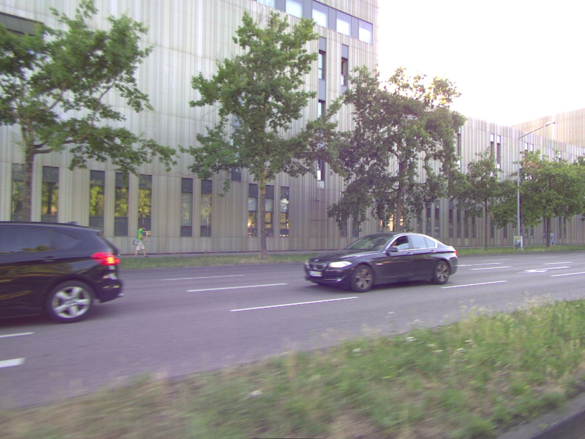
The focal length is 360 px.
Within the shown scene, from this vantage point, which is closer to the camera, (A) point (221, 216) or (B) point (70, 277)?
(B) point (70, 277)

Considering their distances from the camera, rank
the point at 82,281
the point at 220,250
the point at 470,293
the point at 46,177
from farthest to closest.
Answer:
the point at 220,250 > the point at 46,177 > the point at 470,293 > the point at 82,281

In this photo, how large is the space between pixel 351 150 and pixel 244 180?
7.78 m

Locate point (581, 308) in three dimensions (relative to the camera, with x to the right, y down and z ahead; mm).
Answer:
(4233, 1246, 5326)

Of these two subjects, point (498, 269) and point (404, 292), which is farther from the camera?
point (498, 269)

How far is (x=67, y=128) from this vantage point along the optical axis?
15.2 m

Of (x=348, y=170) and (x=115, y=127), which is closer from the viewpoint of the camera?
(x=115, y=127)

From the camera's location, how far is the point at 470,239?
39450mm

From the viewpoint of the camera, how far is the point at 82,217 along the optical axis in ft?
66.2

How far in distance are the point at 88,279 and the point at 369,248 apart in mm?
6487

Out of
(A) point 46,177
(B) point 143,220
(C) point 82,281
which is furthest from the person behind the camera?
(B) point 143,220

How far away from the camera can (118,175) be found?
21.2m

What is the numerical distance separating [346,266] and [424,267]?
2.70m

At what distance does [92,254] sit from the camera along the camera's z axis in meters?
5.89

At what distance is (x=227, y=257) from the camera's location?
57.6 ft

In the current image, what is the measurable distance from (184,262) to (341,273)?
8.73 metres

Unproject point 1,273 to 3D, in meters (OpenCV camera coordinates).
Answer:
(-4.26, 0.75, 5.20)

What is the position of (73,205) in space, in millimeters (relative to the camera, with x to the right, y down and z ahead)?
(-12263, -782, 19978)

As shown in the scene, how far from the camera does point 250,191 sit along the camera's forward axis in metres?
25.7

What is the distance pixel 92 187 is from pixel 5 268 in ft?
56.9

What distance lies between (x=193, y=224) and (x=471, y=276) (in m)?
17.1

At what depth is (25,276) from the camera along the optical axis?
533 cm

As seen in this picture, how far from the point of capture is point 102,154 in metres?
17.4
